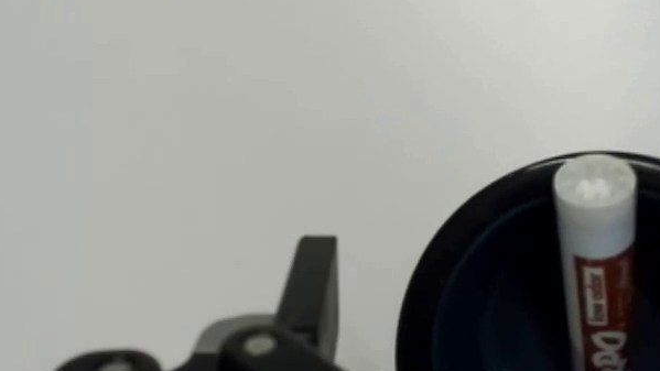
At what distance from the camera does the spot at (x=176, y=271) appear, in millimeters?
319 mm
i need the depth for the spot at (x=62, y=328)
Answer in millimeters.
329 mm
Could you work out the distance between the spot at (x=397, y=304) and the spot at (x=634, y=143), in millimeters?
102 mm
Say the depth of the spot at (x=325, y=25). Answer in millimeters.
313 mm
What's the as-the-crow-flies distance from the spot at (x=325, y=25) to the spot at (x=97, y=335), in millimeters?
150 mm
What's the camera's distance to the spot at (x=97, y=335), in millimeters?
325 mm
